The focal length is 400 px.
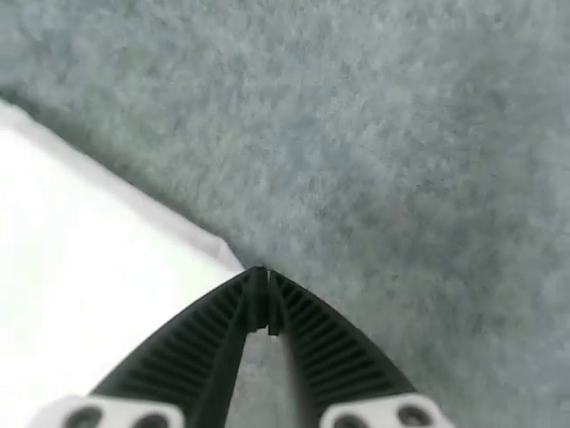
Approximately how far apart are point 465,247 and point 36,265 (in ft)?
0.722

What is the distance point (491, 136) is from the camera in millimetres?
222

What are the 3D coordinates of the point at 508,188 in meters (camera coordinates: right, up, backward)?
(0.120, 0.015, -0.226)

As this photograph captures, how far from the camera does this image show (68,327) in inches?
7.54

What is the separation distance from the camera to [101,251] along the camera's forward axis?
0.191 m

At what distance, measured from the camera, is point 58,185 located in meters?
0.189

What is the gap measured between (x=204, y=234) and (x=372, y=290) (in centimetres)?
9.5

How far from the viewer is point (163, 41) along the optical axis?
0.194 meters

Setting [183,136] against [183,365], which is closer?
[183,365]

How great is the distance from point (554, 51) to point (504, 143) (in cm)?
5.9

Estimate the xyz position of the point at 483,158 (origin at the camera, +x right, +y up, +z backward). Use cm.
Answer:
(10.4, 3.1, -22.2)

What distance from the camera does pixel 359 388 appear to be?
0.273ft

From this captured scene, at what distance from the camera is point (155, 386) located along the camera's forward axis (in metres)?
0.081

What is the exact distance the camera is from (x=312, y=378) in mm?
86

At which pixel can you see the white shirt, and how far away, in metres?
[89, 267], 0.191 metres

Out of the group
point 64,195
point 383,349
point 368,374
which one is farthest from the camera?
point 383,349

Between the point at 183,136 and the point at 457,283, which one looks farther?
the point at 457,283

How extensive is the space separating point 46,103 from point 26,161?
1.13 inches
